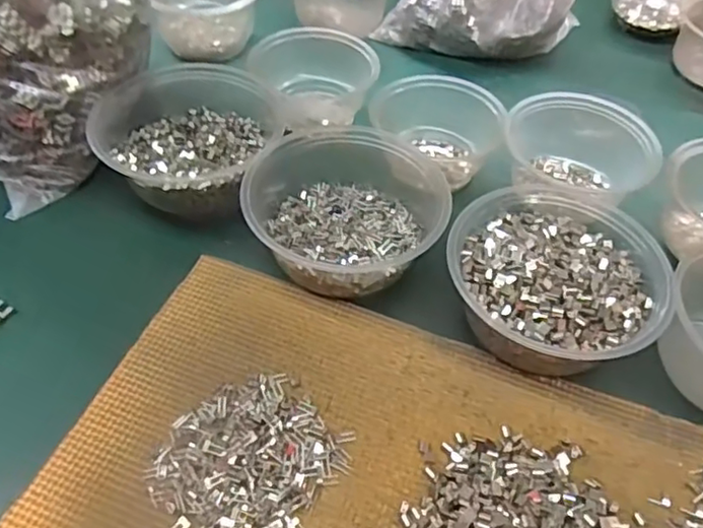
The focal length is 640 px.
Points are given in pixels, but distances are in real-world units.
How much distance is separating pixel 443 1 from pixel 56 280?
1.375 feet

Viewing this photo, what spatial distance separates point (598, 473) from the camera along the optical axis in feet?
1.160

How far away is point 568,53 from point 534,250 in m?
0.351

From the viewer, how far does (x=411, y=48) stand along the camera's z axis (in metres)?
0.638

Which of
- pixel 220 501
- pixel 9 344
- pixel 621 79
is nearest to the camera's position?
pixel 220 501

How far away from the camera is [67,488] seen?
33.4 centimetres

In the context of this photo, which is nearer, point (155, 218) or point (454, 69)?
point (155, 218)

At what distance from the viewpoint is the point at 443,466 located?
0.349 metres

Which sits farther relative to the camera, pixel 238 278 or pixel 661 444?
pixel 238 278

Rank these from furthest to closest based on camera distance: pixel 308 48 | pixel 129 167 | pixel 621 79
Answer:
pixel 621 79 > pixel 308 48 > pixel 129 167

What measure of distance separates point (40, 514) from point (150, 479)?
0.054 m

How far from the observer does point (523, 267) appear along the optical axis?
1.261 feet

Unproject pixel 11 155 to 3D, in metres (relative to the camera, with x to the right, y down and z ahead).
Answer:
(-0.244, -0.078, 0.464)

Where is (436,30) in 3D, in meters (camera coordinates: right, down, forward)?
(0.082, -0.223, 0.608)

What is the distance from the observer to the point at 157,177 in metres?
0.443

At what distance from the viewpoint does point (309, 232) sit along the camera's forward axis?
439 mm

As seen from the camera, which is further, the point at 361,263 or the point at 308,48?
the point at 308,48

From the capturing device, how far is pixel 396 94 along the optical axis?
20.26 inches

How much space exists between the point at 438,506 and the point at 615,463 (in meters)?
0.109

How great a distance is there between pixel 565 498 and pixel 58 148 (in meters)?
0.409

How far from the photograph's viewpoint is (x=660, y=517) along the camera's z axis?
0.338 m

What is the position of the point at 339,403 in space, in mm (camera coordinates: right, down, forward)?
(-7, 82, 376)

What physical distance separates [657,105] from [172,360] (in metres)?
0.511
